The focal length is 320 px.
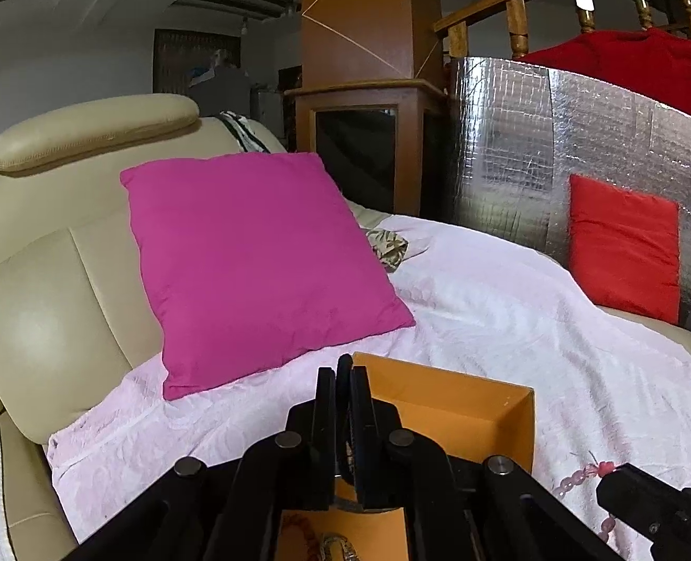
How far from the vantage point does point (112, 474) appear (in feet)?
0.794

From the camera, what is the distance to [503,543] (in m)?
0.042

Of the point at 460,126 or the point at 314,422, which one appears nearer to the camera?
the point at 314,422

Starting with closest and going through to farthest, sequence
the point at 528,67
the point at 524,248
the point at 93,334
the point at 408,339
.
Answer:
the point at 93,334 → the point at 408,339 → the point at 524,248 → the point at 528,67

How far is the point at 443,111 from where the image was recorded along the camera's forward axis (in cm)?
89.9

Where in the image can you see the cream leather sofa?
[39, 300]

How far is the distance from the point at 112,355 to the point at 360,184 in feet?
2.623

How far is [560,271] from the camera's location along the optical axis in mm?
573

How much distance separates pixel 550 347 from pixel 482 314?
5.52 inches

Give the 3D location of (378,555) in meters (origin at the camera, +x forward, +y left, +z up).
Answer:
(0.186, -0.028, -0.218)

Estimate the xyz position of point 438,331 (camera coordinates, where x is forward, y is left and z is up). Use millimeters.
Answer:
(493, -147, -80)

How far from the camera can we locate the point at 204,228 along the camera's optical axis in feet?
1.281

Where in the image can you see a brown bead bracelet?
(293, 547)

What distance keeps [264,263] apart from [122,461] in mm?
311

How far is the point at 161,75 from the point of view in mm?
3099

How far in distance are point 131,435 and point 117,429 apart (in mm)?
29

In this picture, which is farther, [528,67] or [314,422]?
[528,67]

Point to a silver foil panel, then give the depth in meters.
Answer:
[519,169], 0.858 meters

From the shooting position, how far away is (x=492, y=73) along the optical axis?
2.505 feet

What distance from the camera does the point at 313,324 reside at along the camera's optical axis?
417 mm
